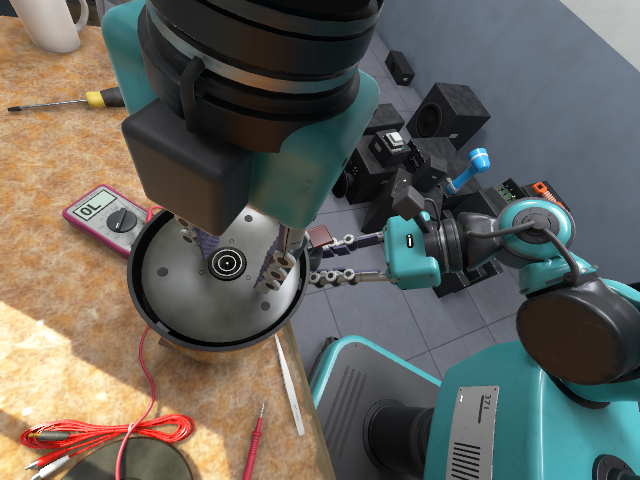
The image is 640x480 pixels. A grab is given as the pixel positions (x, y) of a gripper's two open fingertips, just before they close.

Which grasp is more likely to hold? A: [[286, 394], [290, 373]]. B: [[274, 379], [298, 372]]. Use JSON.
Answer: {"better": "B", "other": "too_narrow"}

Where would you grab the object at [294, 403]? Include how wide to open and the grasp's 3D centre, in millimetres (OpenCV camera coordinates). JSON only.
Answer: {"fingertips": [[276, 385], [299, 376]], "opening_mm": 34, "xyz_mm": [-46, 200, 403]}

